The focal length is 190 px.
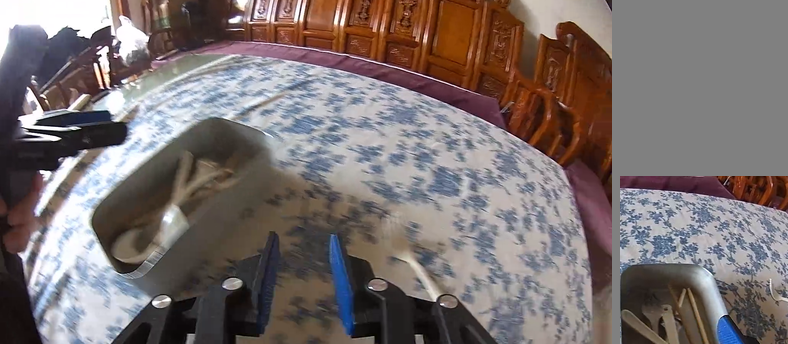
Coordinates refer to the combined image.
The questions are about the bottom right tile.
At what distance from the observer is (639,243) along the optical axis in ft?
1.14

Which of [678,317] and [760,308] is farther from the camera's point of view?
[760,308]

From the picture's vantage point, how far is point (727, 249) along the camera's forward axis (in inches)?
16.31

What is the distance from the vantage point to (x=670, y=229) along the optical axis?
41.3cm

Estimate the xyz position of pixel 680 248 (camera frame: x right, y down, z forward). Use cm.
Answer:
(-4.6, -2.3, 37.1)

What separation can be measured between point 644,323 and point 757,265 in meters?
0.27

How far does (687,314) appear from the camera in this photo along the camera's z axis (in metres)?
0.26

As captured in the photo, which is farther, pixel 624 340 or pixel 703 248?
pixel 703 248

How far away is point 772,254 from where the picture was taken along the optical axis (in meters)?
0.47

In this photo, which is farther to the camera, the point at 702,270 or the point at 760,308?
the point at 760,308

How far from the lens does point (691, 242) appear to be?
0.40 metres

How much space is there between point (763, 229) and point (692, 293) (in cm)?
36.6

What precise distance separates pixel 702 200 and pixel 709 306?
41.2cm

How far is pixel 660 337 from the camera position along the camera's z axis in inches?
8.20

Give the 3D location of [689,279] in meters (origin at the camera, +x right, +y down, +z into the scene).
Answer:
(-0.020, 0.028, 0.276)

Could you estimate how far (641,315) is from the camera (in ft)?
0.76

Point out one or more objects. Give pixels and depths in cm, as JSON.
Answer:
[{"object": "metal tray", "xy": [713, 287], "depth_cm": 25.1}, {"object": "white plastic fork", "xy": [784, 299], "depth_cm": 34.7}]

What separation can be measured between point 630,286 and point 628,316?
4.6 centimetres
